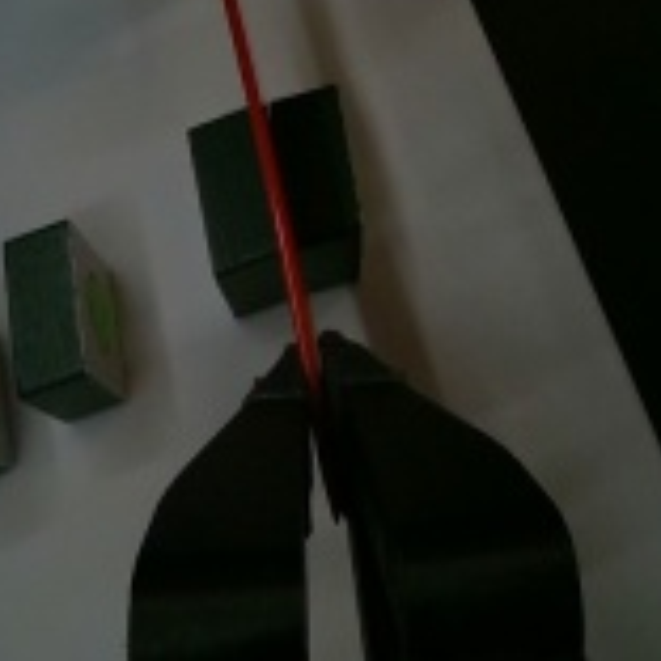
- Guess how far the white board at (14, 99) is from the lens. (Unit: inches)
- About 8.8 in from the camera.
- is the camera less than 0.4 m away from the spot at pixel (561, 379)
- yes
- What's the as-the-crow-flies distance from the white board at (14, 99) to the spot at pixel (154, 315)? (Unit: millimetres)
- About 84 mm apart.
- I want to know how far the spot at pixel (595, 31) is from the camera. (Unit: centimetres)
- Its depth is about 21.2 cm.
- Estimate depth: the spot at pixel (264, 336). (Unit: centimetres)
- Close to 19.8 cm.
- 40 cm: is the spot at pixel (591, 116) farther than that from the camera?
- no
